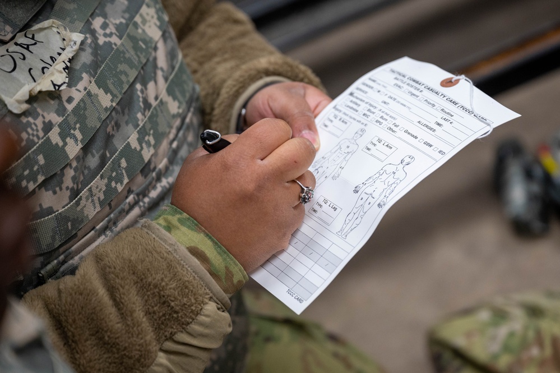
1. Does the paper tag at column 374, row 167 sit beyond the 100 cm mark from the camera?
Nope
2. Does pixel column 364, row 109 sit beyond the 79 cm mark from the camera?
Nope
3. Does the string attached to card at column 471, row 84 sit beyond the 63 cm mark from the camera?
Nope
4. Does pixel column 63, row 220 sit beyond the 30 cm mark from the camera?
Yep
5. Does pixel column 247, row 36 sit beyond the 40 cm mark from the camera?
Yep
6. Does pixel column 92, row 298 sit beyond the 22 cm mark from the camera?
Yep
